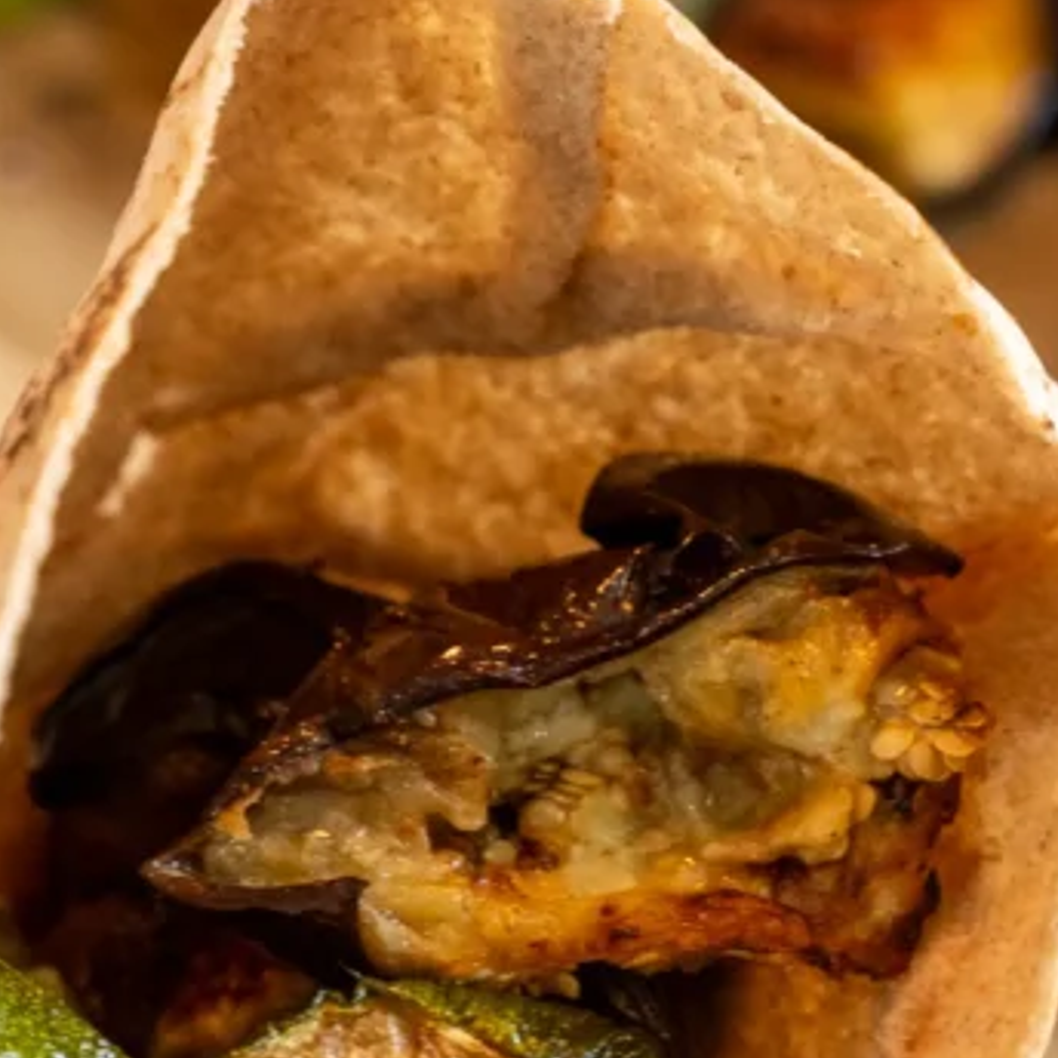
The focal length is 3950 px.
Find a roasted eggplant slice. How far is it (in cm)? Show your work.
Pixel: (616, 758)
Opposite edges: (152, 865), (964, 696)
Apparent size = √((964 − 152)² + (865 − 696)²) = 829 px
Physical size ≈ 5.5 cm
Distance = focal length × physical size ÷ apparent size = 3950 × 5.5 ÷ 829 = 26.2 cm
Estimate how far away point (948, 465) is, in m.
0.260
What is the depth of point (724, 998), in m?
0.279
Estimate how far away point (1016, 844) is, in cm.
25.3
